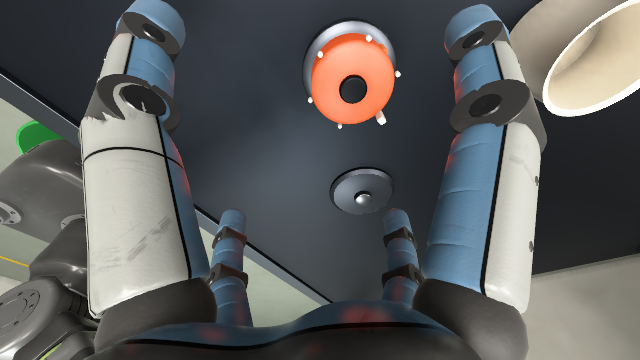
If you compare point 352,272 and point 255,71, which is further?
point 352,272

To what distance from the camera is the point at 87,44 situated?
283 millimetres

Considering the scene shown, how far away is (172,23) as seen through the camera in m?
0.085

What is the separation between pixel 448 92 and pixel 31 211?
0.767 meters

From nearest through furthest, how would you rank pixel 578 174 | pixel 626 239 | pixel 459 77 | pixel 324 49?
pixel 459 77 < pixel 324 49 < pixel 578 174 < pixel 626 239

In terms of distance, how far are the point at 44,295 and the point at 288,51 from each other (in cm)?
52.4

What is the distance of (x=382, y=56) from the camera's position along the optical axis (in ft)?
0.810

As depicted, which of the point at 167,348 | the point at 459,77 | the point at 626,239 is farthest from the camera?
the point at 626,239

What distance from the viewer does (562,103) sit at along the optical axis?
27.6cm

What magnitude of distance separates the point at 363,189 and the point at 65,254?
53.8 centimetres

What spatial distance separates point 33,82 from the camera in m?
0.311

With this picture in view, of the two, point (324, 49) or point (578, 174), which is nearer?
point (324, 49)

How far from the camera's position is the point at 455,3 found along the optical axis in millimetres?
262

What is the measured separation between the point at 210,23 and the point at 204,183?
26.9cm

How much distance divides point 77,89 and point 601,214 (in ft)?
3.302

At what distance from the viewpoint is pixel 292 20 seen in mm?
270

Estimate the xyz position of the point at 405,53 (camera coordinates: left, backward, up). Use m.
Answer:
(-0.108, -0.296, 0.159)

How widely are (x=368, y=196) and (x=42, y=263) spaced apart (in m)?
0.573

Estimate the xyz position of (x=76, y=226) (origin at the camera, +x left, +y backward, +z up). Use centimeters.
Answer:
(46.5, -44.9, -8.9)

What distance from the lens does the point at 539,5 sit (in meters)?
0.261

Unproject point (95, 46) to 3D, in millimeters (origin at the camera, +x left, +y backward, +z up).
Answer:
(272, -284, 161)

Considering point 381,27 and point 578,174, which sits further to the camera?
point 578,174

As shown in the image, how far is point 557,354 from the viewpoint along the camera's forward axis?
2.215 metres
